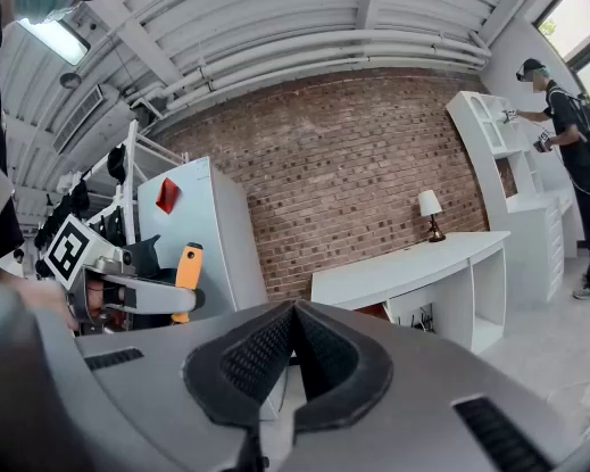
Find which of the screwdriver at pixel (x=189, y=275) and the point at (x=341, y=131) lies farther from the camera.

The point at (x=341, y=131)

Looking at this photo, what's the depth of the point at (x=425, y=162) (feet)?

4.1 feet

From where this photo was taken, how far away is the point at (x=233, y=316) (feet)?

0.3 feet

